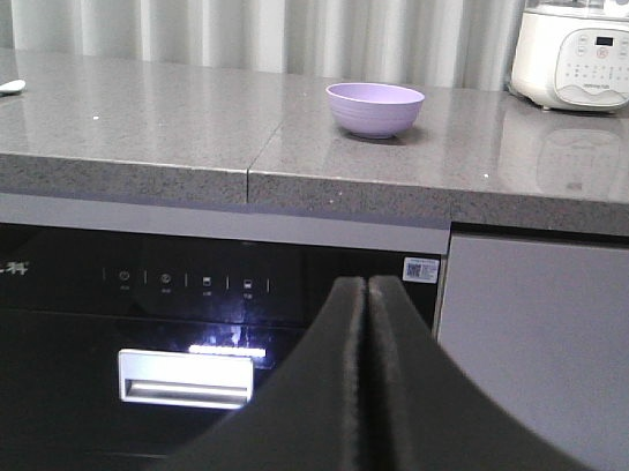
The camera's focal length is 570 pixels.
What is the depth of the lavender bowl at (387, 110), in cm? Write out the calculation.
Physical size ≈ 11.5 cm
Edges: (331, 110), (419, 110)
Size in pixels = 419 - 331 = 88 px
Depth = focal length * physical size / size in pixels = 570 * 11.5 / 88 = 74.5 cm
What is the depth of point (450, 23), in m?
1.200
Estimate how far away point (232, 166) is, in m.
0.623
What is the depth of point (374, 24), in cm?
121.4
